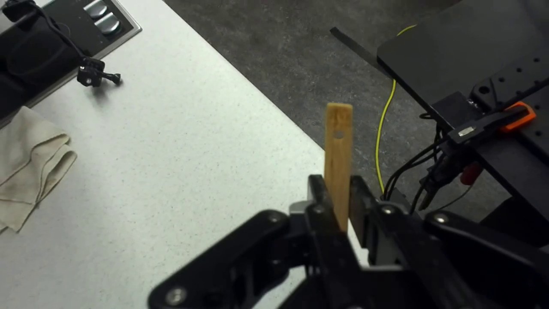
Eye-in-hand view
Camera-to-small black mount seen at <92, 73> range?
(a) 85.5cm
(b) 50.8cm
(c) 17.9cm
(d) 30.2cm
b

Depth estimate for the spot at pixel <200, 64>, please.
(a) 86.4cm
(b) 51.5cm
b

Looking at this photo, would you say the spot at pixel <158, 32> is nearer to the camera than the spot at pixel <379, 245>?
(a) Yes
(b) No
b

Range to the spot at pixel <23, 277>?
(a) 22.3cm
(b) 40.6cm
b

